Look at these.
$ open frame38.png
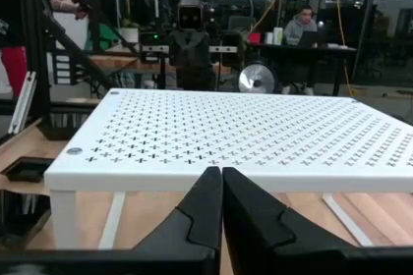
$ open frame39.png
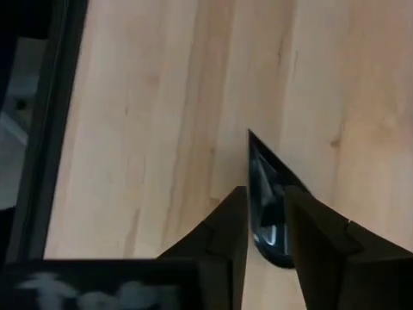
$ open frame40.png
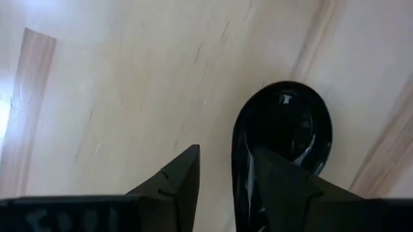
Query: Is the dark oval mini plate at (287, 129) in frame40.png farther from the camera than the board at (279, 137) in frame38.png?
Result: no
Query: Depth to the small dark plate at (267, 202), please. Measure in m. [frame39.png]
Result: approximately 0.180 m
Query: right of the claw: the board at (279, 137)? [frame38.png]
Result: yes
